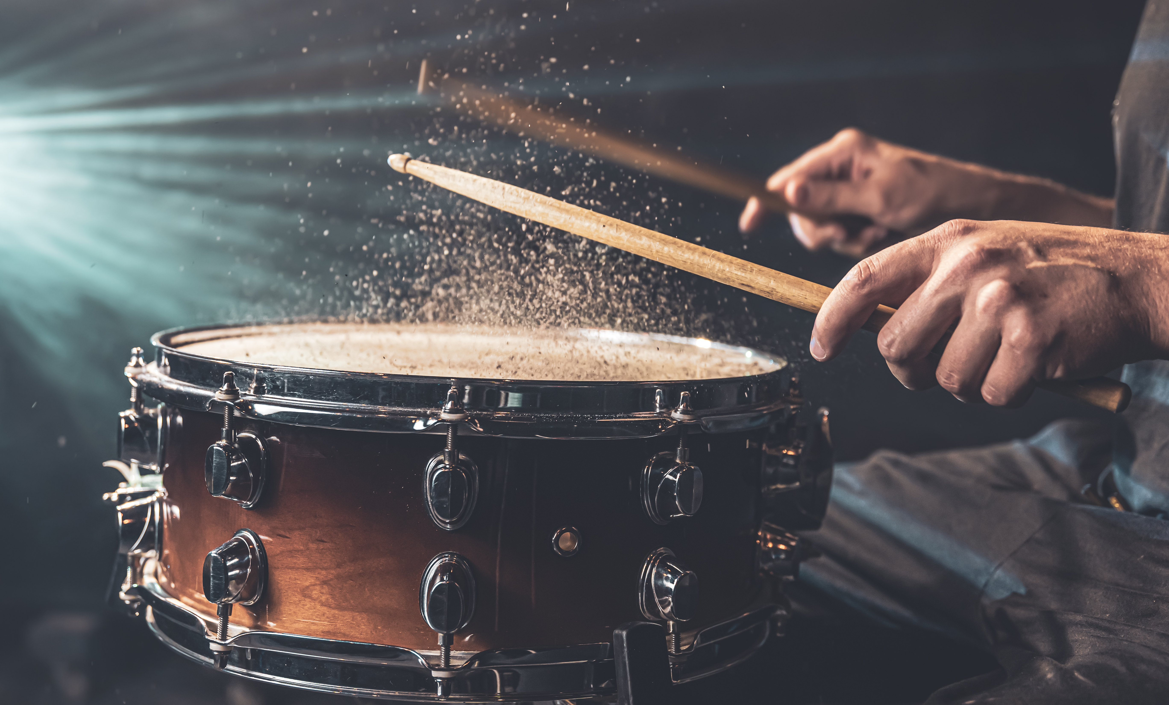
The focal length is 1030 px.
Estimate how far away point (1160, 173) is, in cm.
78.1
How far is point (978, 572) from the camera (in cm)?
74.9
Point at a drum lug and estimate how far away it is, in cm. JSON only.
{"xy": [233, 582], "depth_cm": 55.8}
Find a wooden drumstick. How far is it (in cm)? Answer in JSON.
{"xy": [693, 260], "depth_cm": 58.1}
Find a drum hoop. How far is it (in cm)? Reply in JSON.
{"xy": [475, 394], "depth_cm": 53.7}
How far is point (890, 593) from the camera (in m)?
0.81
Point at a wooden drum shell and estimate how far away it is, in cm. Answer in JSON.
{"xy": [509, 536], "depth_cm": 55.2}
